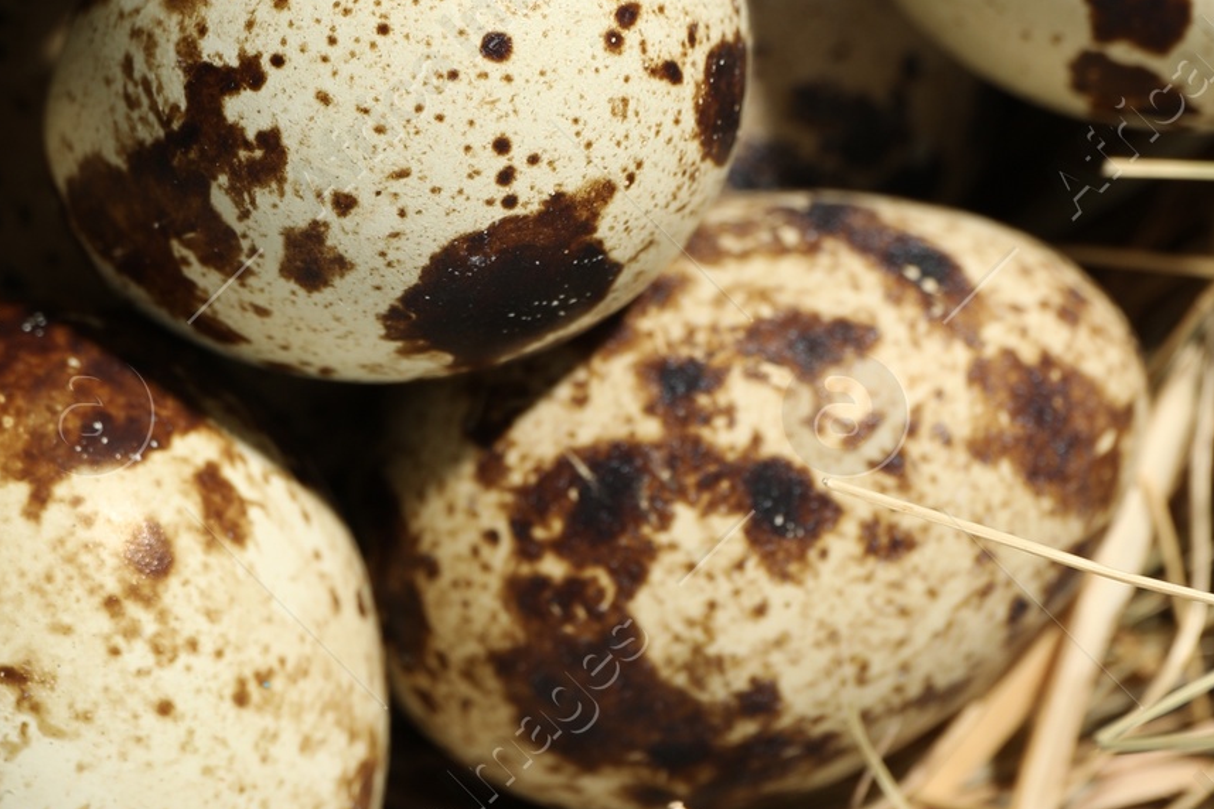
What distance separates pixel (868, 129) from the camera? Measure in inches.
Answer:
Roughly 6.1 inches from the viewpoint.
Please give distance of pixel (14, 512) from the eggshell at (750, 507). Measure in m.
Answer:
Roughly 0.029 meters in a straight line.
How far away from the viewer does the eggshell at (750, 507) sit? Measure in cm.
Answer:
Maybe 13.6 centimeters.
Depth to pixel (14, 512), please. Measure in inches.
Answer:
It's 5.1 inches away.
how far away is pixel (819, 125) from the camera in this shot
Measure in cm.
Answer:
Approximately 15.5 centimeters.
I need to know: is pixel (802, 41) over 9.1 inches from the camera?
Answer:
No.
